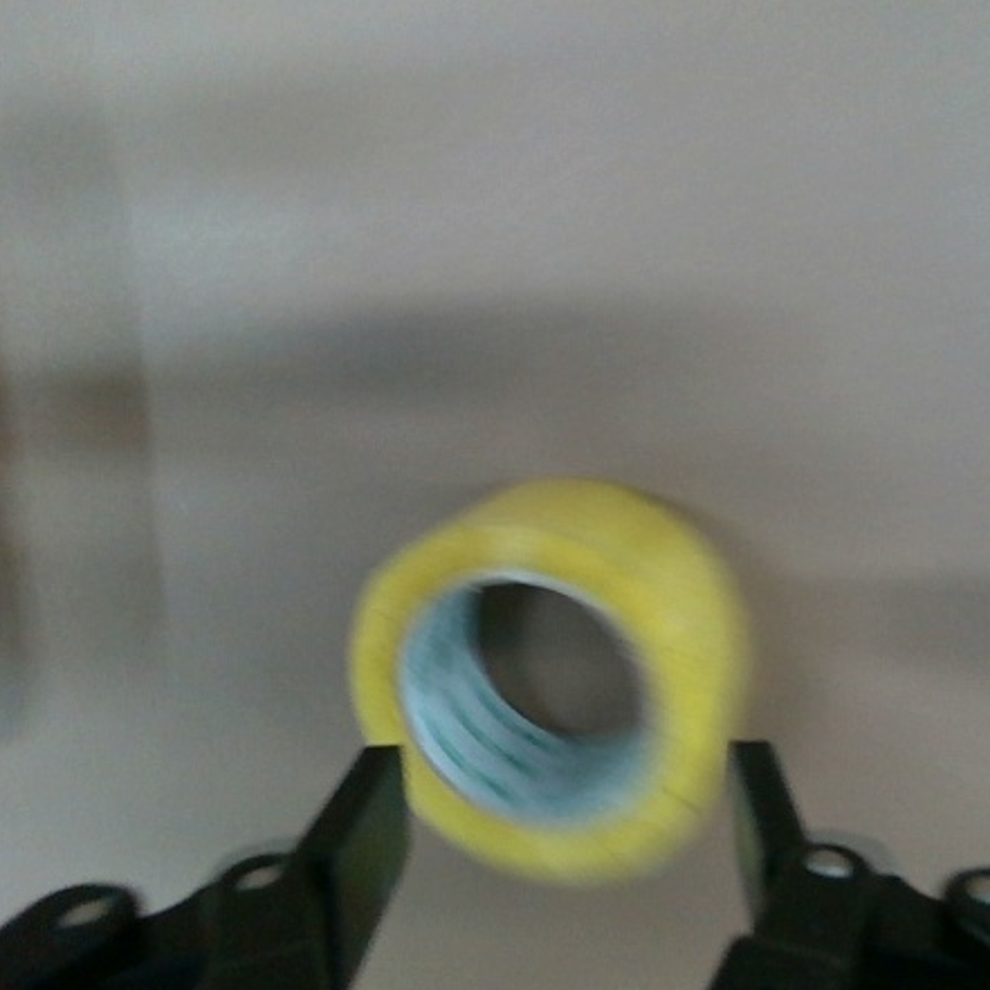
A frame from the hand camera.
fingers-to-yellowish tape roll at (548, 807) vertical offset, gripper frame ... down: 0.052 m
the yellowish tape roll offset from gripper (L/R) ... left: 0.011 m
